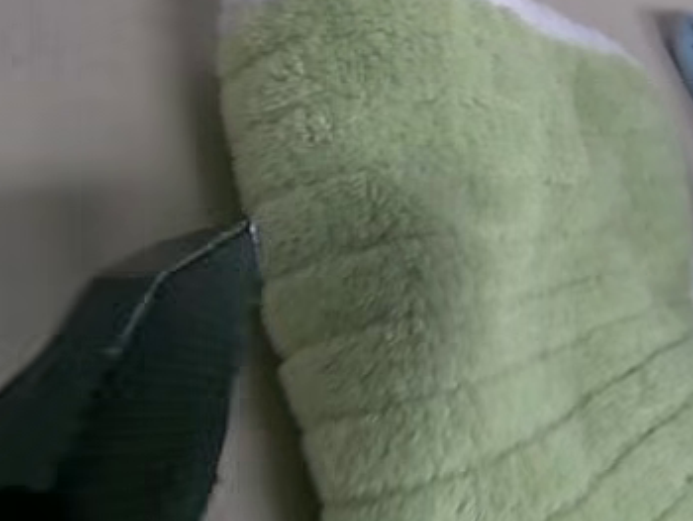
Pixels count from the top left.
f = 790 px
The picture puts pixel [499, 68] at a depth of 15.4 centimeters.
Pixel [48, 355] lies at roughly 7.0 centimeters from the camera.
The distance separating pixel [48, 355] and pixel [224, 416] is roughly 2.9 centimeters.
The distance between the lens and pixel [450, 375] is 12.4 centimeters.
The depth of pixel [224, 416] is 9.5 centimeters.
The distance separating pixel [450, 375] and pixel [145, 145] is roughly 6.1 centimeters.
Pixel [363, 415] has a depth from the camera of 12.0 centimeters.
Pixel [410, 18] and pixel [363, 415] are 6.8 centimeters apart.
